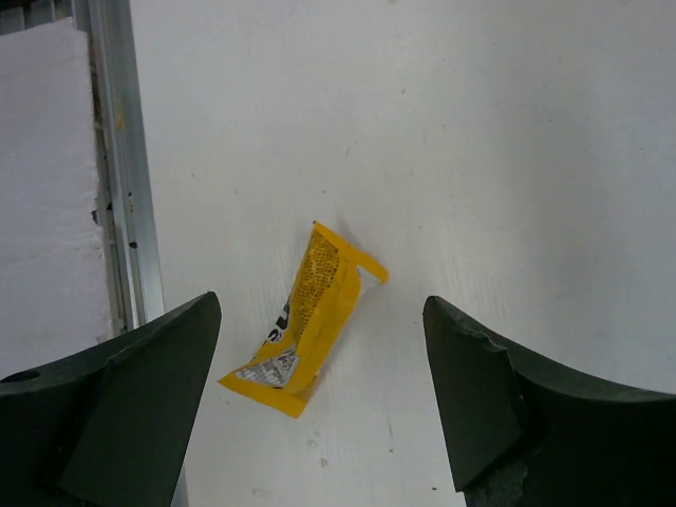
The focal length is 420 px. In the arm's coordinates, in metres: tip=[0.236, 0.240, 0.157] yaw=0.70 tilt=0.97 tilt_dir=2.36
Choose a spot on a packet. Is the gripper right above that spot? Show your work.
Packet: at (336, 274)
Going straight down, the gripper lands at: (351, 300)
Offset right in the image ≈ -0.009 m
Offset up in the image ≈ 0.016 m
Image right, in the arm's axes = (cos(yaw), sin(yaw)) = (cos(0.70), sin(0.70)) = (0.765, 0.644)
Image up, in the arm's axes = (-sin(yaw), cos(yaw)) = (-0.644, 0.765)
Move = offset right * image right + offset up * image up = -0.009 * (0.765, 0.644) + 0.016 * (-0.644, 0.765) = (-0.017, 0.006) m
Target = tip + move = (0.236, 0.240) + (-0.017, 0.006) = (0.219, 0.246) m
Length of the move = sqrt((-0.017)^2 + 0.006^2) = 0.018 m
Lined up (within 0.02 m)? 0.018 < 0.02, so yes
